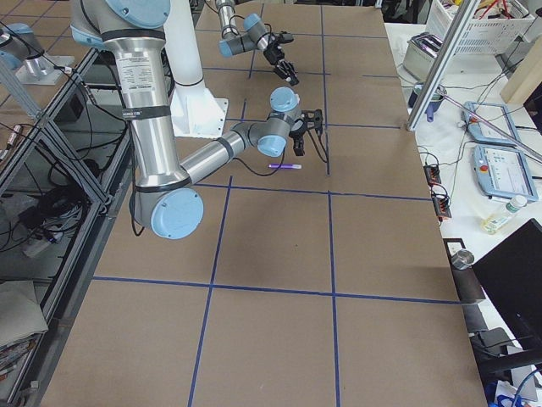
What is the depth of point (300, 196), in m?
1.228
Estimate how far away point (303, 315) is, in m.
0.968
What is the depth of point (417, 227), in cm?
114.9
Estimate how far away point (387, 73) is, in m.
1.700
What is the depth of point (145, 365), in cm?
89.1
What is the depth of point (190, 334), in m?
0.939
